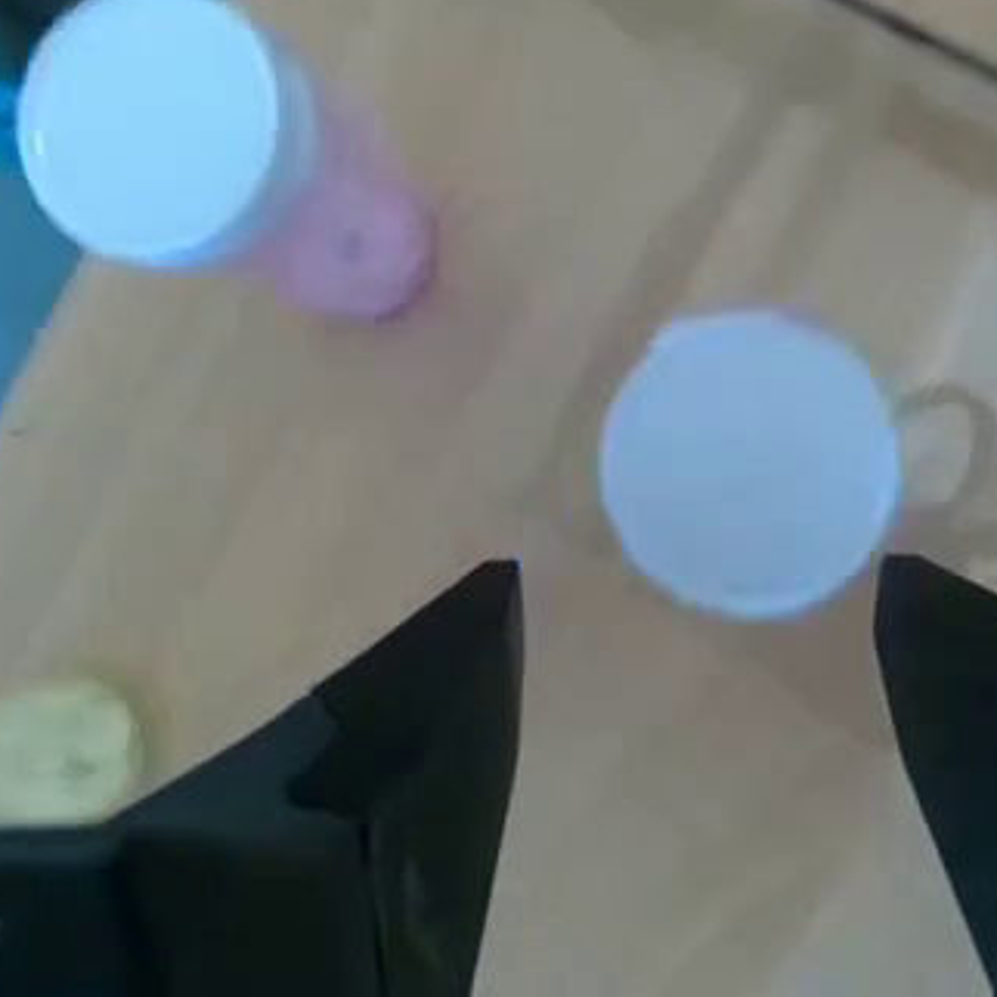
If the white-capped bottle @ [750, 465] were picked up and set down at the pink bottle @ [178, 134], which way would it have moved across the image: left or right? Left
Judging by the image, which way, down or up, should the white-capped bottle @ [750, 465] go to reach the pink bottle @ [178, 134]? Up
